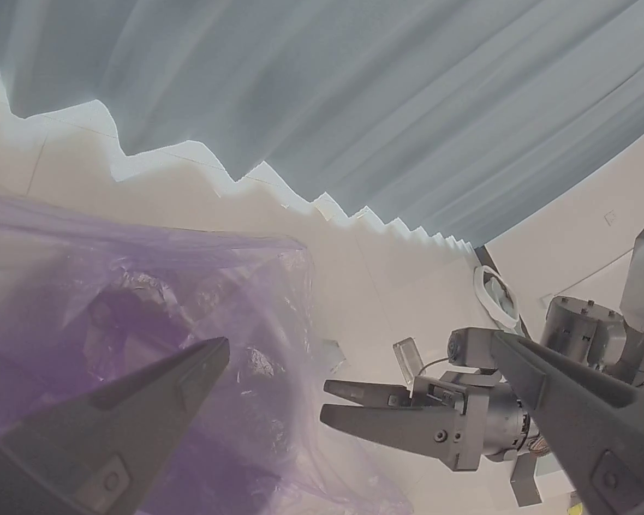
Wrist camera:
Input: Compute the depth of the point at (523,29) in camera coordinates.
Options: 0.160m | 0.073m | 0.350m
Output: 0.350m
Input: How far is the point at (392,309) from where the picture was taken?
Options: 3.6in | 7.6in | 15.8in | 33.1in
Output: 33.1in
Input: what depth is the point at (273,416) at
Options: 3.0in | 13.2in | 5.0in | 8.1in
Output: 8.1in
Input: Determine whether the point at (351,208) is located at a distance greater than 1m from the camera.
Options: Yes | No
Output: No
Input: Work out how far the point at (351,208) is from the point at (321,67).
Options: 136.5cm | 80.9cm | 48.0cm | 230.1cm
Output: 48.0cm
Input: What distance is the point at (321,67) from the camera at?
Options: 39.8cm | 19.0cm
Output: 39.8cm
